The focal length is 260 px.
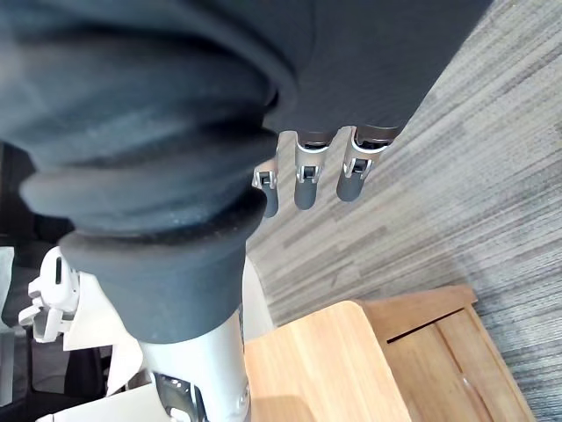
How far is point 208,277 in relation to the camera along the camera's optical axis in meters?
0.065

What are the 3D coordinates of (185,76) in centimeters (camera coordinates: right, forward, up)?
(-1.4, 4.1, 2.3)

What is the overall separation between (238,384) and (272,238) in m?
0.870

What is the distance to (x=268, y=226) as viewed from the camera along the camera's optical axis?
98.0cm

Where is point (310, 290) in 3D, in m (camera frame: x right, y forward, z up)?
(0.111, 0.819, -0.213)

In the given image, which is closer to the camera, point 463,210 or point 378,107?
point 378,107

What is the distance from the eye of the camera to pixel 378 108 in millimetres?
80

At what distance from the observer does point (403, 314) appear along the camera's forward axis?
351mm

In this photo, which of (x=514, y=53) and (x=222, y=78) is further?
(x=514, y=53)

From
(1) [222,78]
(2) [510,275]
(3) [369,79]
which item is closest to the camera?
(1) [222,78]

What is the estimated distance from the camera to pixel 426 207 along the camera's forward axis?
600mm

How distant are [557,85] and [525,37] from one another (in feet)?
0.395

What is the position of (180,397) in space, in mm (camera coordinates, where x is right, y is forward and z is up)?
(-27, 76, -51)

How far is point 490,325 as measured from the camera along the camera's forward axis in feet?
1.635

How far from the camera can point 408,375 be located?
0.293 metres

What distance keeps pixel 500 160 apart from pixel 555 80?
0.160 meters

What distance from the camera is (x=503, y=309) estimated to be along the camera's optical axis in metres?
0.487

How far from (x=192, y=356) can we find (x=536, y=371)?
0.644 metres

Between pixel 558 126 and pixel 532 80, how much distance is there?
102mm

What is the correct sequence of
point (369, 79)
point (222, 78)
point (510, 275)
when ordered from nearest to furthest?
1. point (222, 78)
2. point (369, 79)
3. point (510, 275)

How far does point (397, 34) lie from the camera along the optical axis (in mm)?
54

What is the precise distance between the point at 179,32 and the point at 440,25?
5.2 cm

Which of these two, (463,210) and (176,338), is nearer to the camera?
(176,338)
